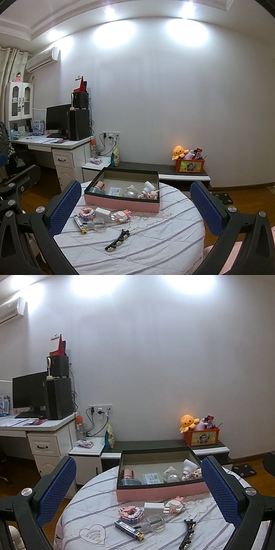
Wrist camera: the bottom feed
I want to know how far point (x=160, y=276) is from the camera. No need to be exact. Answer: about 52 inches
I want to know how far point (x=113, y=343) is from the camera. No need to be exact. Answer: about 59 inches
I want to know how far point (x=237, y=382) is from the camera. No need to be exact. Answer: about 60 inches
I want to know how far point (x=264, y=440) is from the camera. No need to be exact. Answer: about 65 inches
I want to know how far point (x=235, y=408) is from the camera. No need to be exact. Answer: about 62 inches
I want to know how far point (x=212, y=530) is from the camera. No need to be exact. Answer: about 11 inches
